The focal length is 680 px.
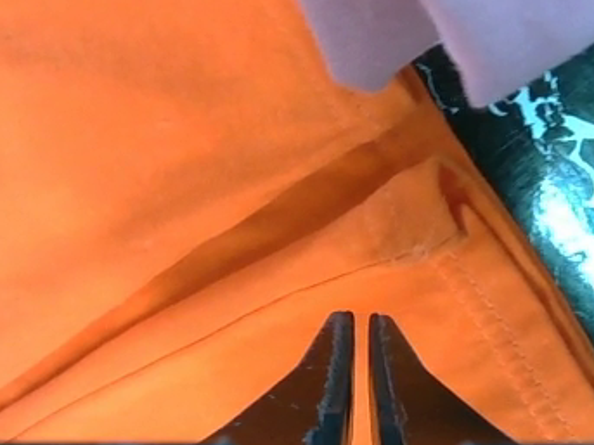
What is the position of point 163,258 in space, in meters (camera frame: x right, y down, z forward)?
(-0.037, 0.010, 0.194)

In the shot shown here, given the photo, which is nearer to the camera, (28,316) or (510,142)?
(510,142)

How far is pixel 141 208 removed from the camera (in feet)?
0.633

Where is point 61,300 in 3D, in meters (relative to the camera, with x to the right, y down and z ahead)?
(-0.069, 0.023, 0.206)

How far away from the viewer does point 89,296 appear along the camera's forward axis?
0.203 metres

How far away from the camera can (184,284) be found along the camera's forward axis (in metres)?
0.198

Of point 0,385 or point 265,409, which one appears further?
point 0,385

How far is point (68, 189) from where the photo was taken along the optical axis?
0.653 ft

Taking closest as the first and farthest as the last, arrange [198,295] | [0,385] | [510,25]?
[510,25] → [198,295] → [0,385]

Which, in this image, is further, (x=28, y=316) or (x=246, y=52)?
(x=28, y=316)

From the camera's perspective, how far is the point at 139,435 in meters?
0.214

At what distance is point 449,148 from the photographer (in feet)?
0.558

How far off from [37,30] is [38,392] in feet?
0.353

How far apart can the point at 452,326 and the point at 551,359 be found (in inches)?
1.07

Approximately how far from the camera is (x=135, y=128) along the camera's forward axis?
0.620 ft

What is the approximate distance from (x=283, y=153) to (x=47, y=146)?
69 mm

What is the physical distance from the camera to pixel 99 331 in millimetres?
206

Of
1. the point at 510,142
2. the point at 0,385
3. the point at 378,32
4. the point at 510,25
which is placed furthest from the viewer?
the point at 0,385

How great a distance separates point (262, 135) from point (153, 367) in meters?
0.076

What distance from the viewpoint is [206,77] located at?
0.598ft

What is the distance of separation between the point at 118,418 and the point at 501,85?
170 mm

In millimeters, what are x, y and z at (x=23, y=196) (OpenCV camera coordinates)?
(-78, -7, 204)
